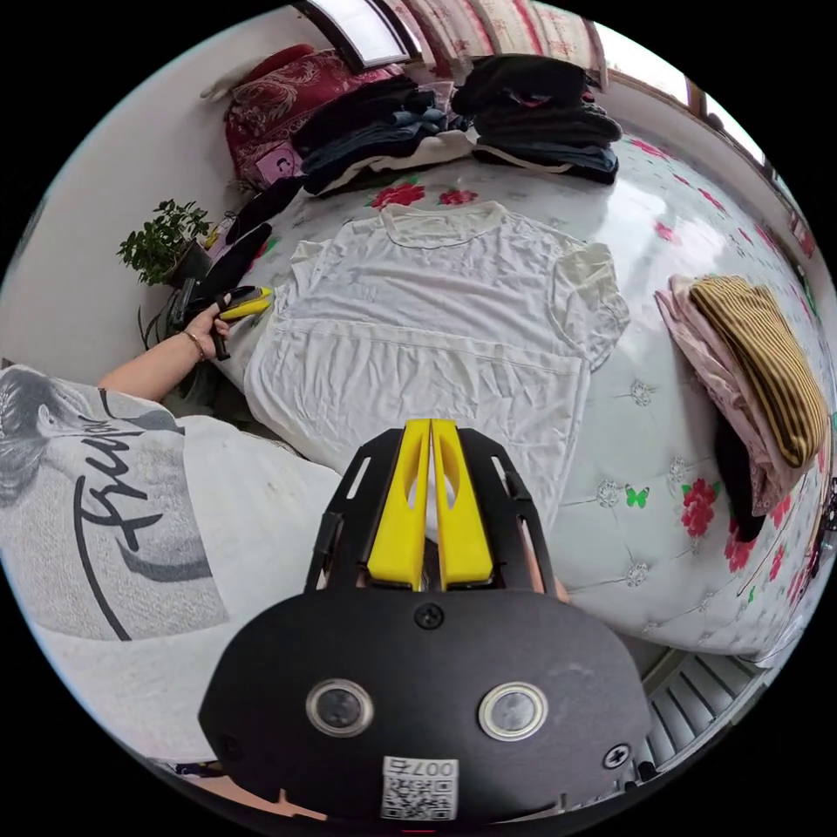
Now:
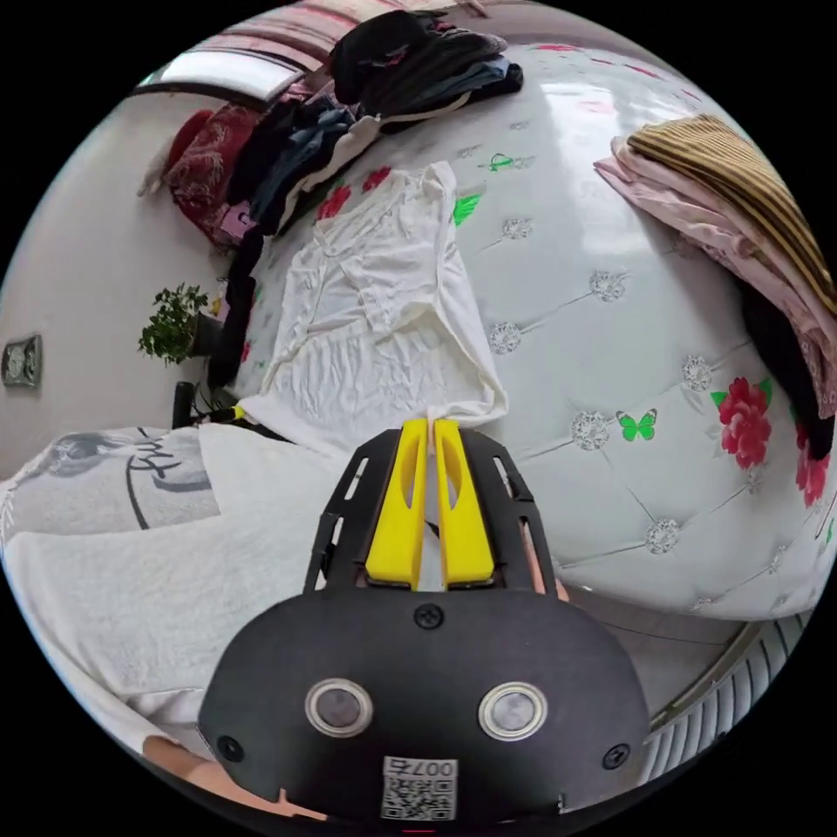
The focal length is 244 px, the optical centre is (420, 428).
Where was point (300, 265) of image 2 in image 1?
[351, 237]
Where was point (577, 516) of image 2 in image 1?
[586, 554]
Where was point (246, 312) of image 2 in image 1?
[248, 259]
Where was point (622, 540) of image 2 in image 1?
[611, 574]
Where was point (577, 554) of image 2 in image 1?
[579, 583]
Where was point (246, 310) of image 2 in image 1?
[249, 258]
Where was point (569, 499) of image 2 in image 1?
[584, 541]
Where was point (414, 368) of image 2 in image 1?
[477, 402]
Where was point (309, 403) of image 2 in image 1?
[324, 391]
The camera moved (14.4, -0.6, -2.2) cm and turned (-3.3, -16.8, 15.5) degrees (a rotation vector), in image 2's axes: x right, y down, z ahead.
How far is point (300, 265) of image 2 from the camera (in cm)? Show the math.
In image 1: (351, 237)
Lens distortion: too large to triangulate
Estimated depth ~ 46.4 cm
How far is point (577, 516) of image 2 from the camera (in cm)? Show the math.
In image 1: (586, 554)
Lens distortion: too large to triangulate
Estimated depth ~ 18.1 cm
